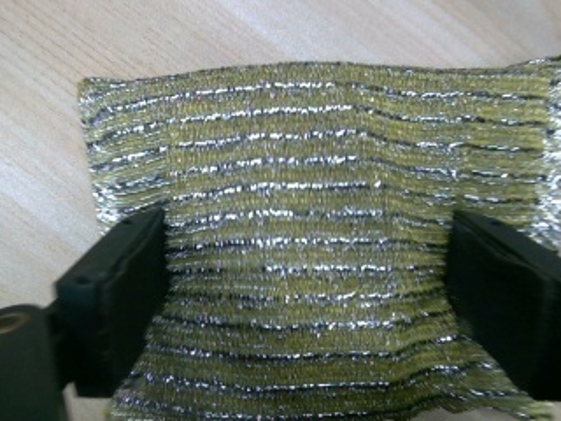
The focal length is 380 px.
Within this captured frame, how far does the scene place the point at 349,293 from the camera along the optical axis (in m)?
0.090

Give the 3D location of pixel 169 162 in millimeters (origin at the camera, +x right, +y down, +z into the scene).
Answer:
(-27, -11, 90)

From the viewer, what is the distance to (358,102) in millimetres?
91

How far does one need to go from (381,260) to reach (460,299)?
0.019 meters

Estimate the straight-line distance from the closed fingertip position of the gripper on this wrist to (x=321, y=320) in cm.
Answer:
3.1

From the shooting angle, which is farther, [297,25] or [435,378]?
[297,25]

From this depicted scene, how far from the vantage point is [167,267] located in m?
0.089

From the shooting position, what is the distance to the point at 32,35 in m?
0.109

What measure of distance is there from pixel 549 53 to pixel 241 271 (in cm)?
11.0

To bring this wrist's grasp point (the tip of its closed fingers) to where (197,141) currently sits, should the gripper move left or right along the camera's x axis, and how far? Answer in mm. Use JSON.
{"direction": "left", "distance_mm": 26}

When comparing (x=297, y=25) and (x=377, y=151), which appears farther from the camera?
(x=297, y=25)

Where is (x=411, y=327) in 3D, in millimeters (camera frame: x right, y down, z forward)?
(31, 27, 90)

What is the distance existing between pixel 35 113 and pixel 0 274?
0.156 feet

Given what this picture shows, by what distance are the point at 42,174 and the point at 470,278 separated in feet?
0.378

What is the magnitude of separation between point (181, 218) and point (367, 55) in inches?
2.81

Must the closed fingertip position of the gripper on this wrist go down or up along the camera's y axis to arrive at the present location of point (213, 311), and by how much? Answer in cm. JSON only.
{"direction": "down", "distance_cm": 1.7}

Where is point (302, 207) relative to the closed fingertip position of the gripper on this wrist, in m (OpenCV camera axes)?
(-0.001, -0.007, -0.023)

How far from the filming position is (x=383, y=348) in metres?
0.089

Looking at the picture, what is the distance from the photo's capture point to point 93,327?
6.1 centimetres

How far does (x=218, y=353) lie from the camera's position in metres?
0.089

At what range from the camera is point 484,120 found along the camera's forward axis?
93 mm

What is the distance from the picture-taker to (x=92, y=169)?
9.9 centimetres

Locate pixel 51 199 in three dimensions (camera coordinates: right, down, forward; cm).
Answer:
(-6.6, -0.3, 10.7)

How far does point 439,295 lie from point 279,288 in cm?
3.8
